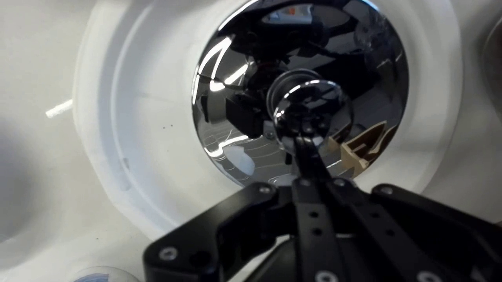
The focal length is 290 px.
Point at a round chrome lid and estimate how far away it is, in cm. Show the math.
Pixel: (291, 47)
Edges: (192, 92), (407, 92)
Apparent size = 407 - 192 = 215 px
Physical size ≈ 12.9 cm
Distance = focal length · physical size / apparent size = 290 · 12.9 / 215 = 17.4 cm
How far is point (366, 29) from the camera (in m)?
0.158
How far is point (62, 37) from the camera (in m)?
0.157
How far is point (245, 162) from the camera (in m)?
0.191
